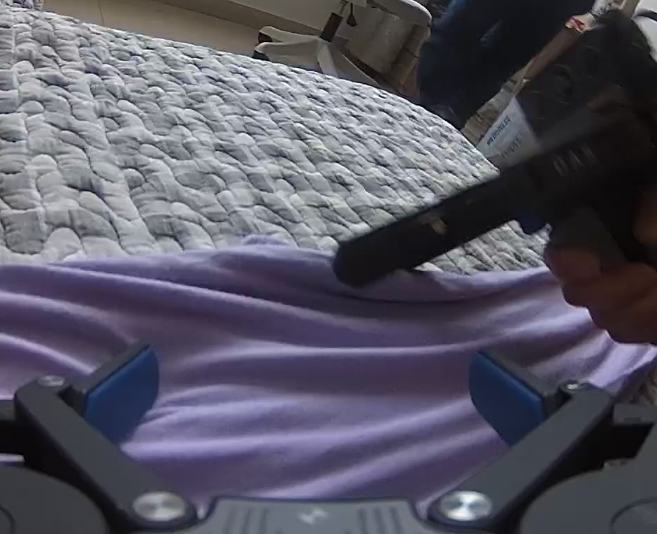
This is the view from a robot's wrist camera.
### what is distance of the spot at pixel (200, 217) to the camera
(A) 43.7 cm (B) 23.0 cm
(B)

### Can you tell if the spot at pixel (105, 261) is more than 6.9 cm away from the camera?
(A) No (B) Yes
(B)

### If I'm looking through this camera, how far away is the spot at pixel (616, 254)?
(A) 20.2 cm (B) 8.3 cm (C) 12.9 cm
(A)

